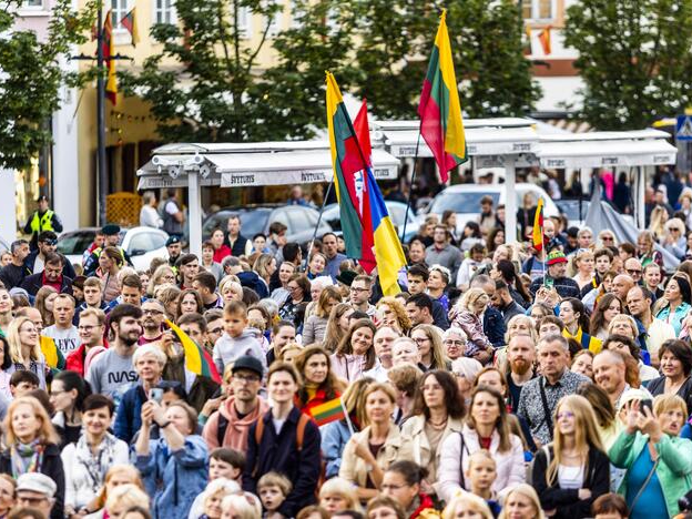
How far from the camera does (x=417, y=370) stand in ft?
39.6

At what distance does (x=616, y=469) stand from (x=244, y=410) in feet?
6.88

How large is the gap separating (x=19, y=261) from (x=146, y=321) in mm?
7270

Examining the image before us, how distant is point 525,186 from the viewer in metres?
35.5

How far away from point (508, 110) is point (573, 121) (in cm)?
611

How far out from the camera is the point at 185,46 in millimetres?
37238

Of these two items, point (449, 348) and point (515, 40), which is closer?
point (449, 348)

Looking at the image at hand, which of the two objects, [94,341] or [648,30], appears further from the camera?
[648,30]

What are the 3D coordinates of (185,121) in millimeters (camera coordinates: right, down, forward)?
(-3113, -2683, 38302)

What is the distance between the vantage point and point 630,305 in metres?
16.3

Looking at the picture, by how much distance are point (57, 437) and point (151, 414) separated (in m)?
0.63

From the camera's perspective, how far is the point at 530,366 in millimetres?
12928

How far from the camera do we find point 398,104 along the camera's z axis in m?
41.0

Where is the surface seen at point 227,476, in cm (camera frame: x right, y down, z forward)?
(-63, 115, 1043)

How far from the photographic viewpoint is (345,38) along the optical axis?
38348 millimetres

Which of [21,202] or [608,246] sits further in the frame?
[21,202]

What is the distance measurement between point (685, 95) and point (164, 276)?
30.1 meters

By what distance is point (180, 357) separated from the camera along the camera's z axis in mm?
13096

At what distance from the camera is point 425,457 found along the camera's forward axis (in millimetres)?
11065

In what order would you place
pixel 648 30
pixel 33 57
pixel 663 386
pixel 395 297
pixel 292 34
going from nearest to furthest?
pixel 663 386 → pixel 395 297 → pixel 33 57 → pixel 292 34 → pixel 648 30

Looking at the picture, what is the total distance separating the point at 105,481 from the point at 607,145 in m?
19.1

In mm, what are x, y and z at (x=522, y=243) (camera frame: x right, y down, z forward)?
(2269, -206, 25218)

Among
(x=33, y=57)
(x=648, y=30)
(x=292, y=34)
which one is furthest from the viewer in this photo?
(x=648, y=30)
